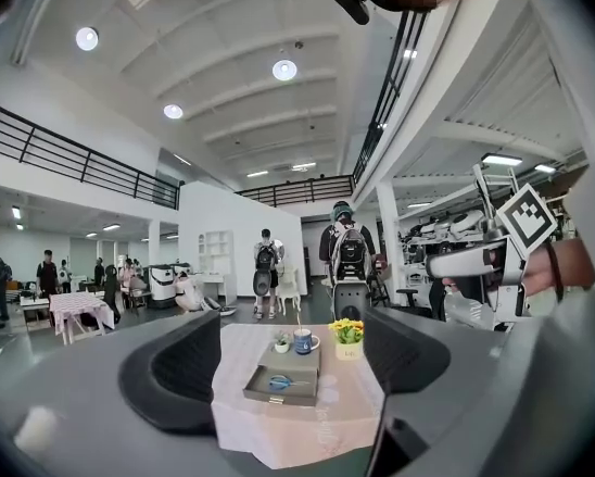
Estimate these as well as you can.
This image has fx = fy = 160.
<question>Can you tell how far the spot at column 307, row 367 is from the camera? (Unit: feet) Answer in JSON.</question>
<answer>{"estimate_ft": 1.7}</answer>
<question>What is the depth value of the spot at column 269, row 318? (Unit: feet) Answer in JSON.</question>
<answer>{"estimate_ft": 9.3}</answer>
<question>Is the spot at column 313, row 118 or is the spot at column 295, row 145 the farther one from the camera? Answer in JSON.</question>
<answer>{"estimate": "spot at column 295, row 145"}</answer>
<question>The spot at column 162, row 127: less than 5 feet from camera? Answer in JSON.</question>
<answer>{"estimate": false}</answer>
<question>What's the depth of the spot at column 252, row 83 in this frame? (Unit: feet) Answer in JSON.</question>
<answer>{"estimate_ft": 12.1}</answer>
